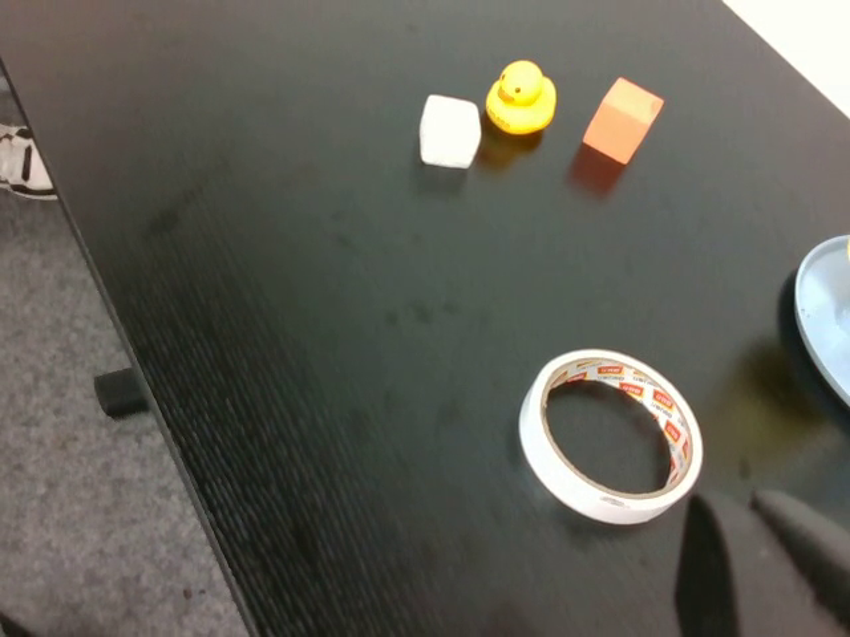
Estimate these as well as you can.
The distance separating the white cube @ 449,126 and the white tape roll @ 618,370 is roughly 17.5 cm.
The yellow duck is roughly 4.2 cm across.
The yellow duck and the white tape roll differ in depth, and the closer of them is the white tape roll.
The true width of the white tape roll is 8.6 cm.
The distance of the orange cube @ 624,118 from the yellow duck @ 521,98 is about 6.8 cm.
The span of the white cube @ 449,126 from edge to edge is 3.5 cm.
